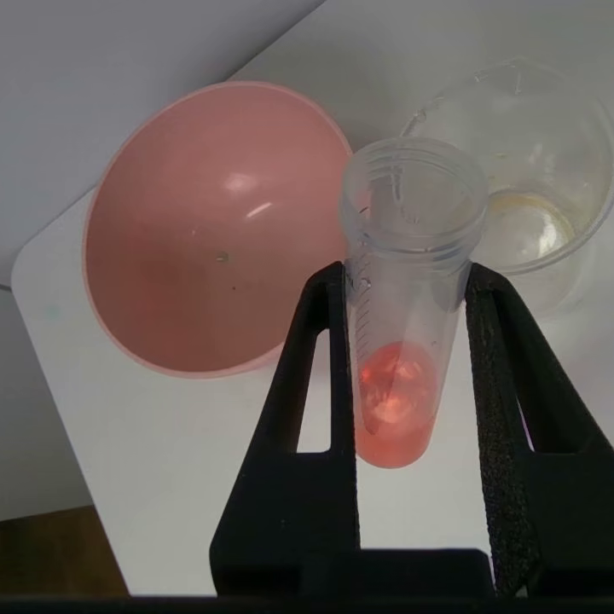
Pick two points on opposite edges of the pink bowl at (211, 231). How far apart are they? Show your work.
True size ≈ 14.9 cm
Opposite edges: (130, 354), (303, 96)
Apparent size = sqrt((303 - 130)^2 + (354 - 96)^2) = 311 px
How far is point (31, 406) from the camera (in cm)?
57.9
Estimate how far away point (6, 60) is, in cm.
28.8
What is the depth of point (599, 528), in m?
0.068
